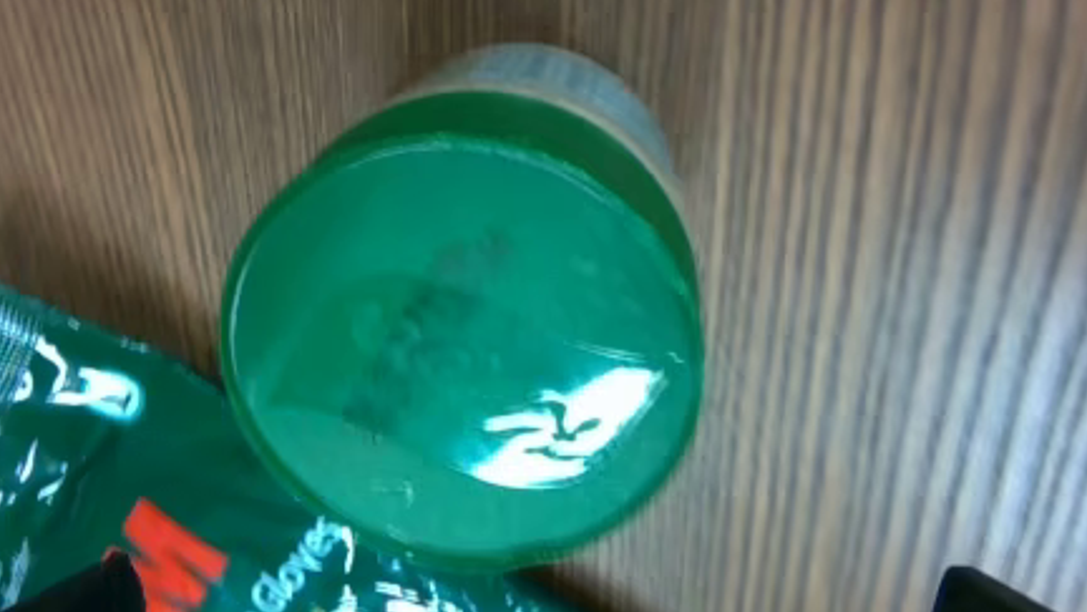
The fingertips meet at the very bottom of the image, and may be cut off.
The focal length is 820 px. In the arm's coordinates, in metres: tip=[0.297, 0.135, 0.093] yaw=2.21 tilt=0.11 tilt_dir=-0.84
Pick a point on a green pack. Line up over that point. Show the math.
Green pack: pixel (66, 454)
Where the gripper would land: (553, 472)
Error right in the image ≈ -0.133 m
Error up in the image ≈ -0.055 m, ignoring height (the point only appears above the landing spot because of the viewpoint)
Image right, in the arm's axes = (cos(yaw), sin(yaw)) = (cos(2.21), sin(2.21)) = (-0.597, 0.803)
Image up, in the arm's axes = (-sin(yaw), cos(yaw)) = (-0.803, -0.597)
Move = error right × image right + error up × image up = -0.133 × (-0.597, 0.803) + (-0.055) × (-0.803, -0.597) = (0.124, -0.074) m
Goal = tip + move = (0.297, 0.135) + (0.124, -0.074) = (0.421, 0.061) m
Distance to move = √(0.124² + (-0.074)²) = 0.144 m
Lined up before the move (within 0.02 m)? 0.144 ≥ 0.02, so no
